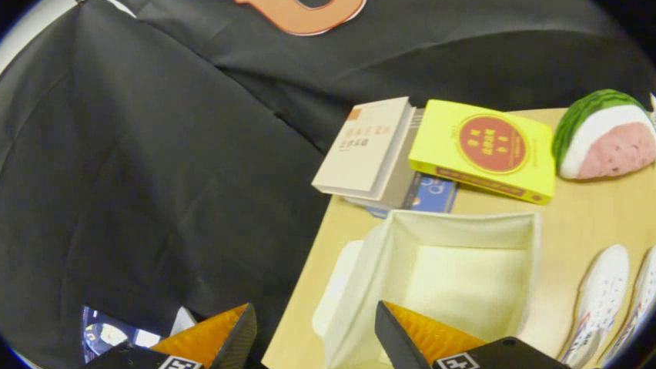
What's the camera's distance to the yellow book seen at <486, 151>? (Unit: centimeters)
37.1 cm
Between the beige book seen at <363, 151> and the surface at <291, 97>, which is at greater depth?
the surface at <291, 97>
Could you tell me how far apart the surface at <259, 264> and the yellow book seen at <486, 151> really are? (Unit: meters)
0.863 m
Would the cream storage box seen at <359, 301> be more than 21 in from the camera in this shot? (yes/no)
no
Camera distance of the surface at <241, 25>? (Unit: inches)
22.2 in
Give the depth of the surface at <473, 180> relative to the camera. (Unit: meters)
0.377 m
